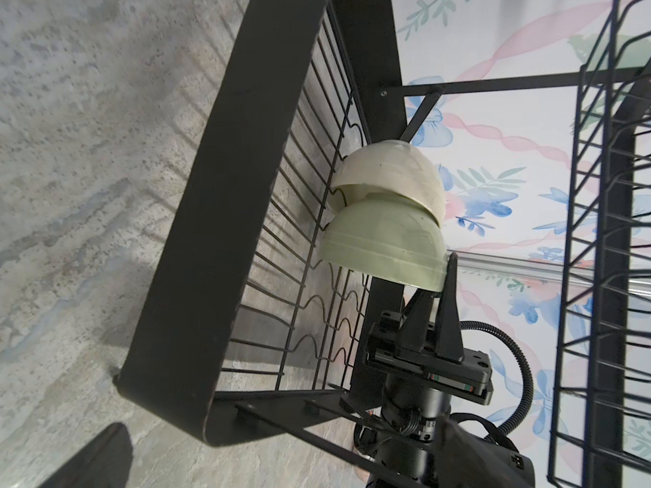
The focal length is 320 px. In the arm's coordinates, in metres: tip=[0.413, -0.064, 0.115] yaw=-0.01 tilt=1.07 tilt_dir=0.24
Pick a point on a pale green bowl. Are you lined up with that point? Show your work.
Pale green bowl: at (381, 244)
Going straight down, the gripper lands at: (186, 389)
Gap right in the image ≈ 0.181 m
Gap up in the image ≈ 0.016 m
Image right, in the arm's axes = (cos(yaw), sin(yaw)) = (cos(-0.01), sin(-0.01)) = (1.000, -0.010)
Image up, in the arm's axes = (-sin(yaw), cos(yaw)) = (0.010, 1.000)
Move = gap right × image right + gap up × image up = 0.181 × (1.000, -0.010) + 0.016 × (0.010, 1.000) = (0.181, 0.014) m
New position = tip + move = (0.413, -0.064) + (0.181, 0.014) = (0.594, -0.050) m
Distance to move = √(0.181² + 0.014²) = 0.182 m
Lined up (within 0.02 m)? 0.182 ≥ 0.02, so no
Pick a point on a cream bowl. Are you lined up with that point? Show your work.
Cream bowl: at (386, 173)
Going straight down, the gripper lands at: (186, 389)
Gap right in the image ≈ 0.211 m
Gap up in the image ≈ 0.065 m
Image right, in the arm's axes = (cos(yaw), sin(yaw)) = (cos(-0.01), sin(-0.01)) = (1.000, -0.010)
Image up, in the arm's axes = (-sin(yaw), cos(yaw)) = (0.010, 1.000)
Move = gap right × image right + gap up × image up = 0.211 × (1.000, -0.010) + 0.065 × (0.010, 1.000) = (0.212, 0.063) m
New position = tip + move = (0.413, -0.064) + (0.212, 0.063) = (0.625, -0.001) m
Distance to move = √(0.212² + 0.063²) = 0.221 m
Lined up (within 0.02 m)? 0.221 ≥ 0.02, so no
